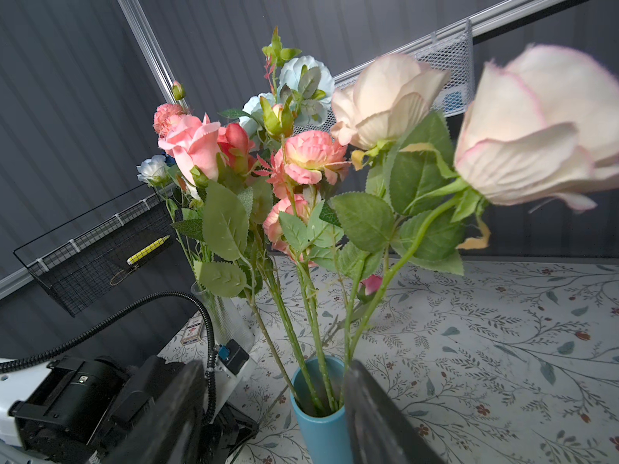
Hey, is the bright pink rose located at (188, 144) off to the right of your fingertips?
nope
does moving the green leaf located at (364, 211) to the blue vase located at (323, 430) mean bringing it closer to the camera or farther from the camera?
farther
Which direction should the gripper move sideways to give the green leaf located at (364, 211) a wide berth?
left
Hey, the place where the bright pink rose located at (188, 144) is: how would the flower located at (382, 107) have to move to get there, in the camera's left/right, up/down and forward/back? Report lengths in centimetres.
left by 14.6 cm, down by 1.1 cm, forward by 4.2 cm
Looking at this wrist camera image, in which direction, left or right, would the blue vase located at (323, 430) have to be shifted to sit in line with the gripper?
left
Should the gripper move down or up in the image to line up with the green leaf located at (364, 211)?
up
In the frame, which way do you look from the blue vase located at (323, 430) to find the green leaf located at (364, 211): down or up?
up
